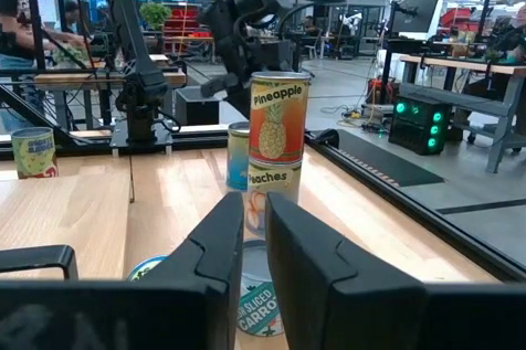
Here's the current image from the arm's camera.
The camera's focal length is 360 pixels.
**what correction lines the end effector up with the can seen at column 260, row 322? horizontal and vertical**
Right 2.0 cm; down 17.9 cm

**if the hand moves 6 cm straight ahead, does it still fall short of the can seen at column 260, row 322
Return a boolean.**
True

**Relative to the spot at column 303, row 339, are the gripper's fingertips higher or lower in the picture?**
Higher

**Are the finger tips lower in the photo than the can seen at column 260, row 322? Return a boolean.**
False

